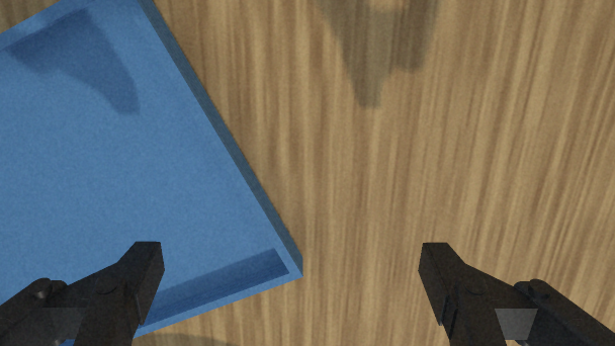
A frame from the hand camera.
Per the end effector's camera, does it need to go up or down to point at the spot at pixel <319, 88>? -> up
For the spot at pixel <443, 339>, what's the left/right correction for the gripper (millimetres)? Digits only. Use signs: + is left. -> -65
Using the camera on my hand, how far up or down is the tray at <111, 163> from where I point (millimetres)? Digits only. Use signs: + is up. -> 10
How far is it from the fingertips to the spot at pixel <602, 136> (millimetres)? Digits only. -> 114
Which direction, left or right, aligns the end effector with the tray at <111, 163>? -> left
After going 59 millimeters forward, am I still short of the tray at <111, 163>? Write 1 for yes and 0 for no. -> 0
